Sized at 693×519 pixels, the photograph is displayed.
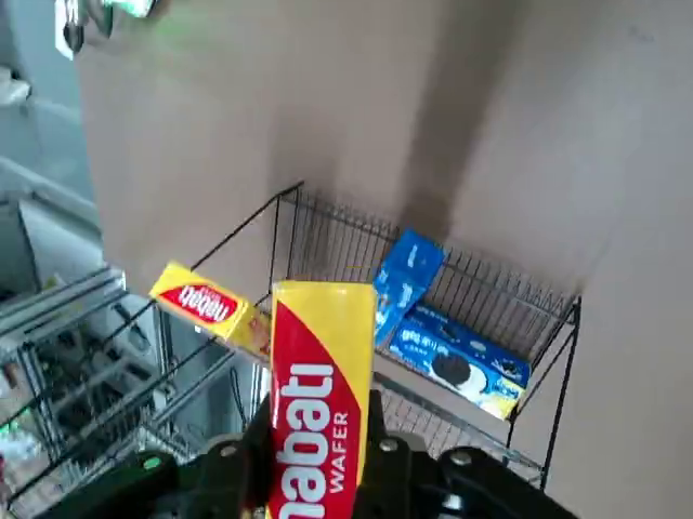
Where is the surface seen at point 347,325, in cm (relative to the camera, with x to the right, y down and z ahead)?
(0.0, 1.9, 12.6)

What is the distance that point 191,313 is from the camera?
0.369 metres

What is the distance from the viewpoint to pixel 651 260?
43.7 centimetres

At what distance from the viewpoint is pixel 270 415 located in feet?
0.412

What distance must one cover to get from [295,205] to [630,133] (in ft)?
1.378

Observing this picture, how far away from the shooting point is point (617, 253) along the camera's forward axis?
44.9 centimetres

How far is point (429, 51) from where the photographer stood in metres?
0.456

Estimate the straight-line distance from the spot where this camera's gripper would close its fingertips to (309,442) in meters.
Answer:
0.035

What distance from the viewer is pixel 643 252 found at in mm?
437

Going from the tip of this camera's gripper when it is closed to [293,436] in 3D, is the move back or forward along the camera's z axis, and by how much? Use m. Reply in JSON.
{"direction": "back", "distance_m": 0.034}

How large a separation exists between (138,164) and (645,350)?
2.716 feet

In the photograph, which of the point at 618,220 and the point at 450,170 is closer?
the point at 618,220

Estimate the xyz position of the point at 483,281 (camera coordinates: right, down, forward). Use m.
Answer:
(0.173, 0.026, 0.534)

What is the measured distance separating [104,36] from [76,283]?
1.653ft

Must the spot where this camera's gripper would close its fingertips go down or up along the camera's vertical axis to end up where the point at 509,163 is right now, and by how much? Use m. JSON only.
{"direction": "up", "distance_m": 0.163}

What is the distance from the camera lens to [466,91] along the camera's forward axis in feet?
1.494

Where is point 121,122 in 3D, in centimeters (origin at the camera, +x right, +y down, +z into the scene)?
(-40.0, -24.6, 73.7)

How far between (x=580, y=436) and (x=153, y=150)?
801 mm

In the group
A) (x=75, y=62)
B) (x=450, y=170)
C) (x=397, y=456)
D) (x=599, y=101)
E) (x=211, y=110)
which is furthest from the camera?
(x=75, y=62)

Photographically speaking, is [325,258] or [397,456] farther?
[325,258]

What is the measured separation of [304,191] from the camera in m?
0.612

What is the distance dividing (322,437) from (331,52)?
19.36 inches

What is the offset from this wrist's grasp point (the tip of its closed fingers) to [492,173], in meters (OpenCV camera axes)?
(0.173, -0.155, 0.322)

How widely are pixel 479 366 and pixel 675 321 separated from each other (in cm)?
21.4

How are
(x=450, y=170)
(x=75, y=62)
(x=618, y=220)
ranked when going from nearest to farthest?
(x=618, y=220) → (x=450, y=170) → (x=75, y=62)

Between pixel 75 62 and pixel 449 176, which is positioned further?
pixel 75 62

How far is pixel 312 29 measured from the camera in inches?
19.95
